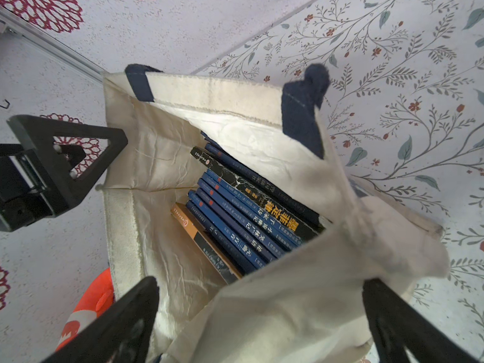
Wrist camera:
> By how much, and which way, is the orange-brown book at x=221, y=262 off to the side of the gripper in inches? Roughly is fine. Reply in plain English.
2 in to the left, roughly.
> What's the camera's distance to the blue book at x=256, y=232 in inches? Roughly is fine. Reply in plain English.
It's about 9 in away.
> For this frame, decide whether the end effector is aligned with the blue book at x=256, y=232 to within 1 in.
nope
> remaining end effector advance to the orange-brown book at x=221, y=262 in inches? Roughly is fine. Reply in plain English.
Roughly 4 in.
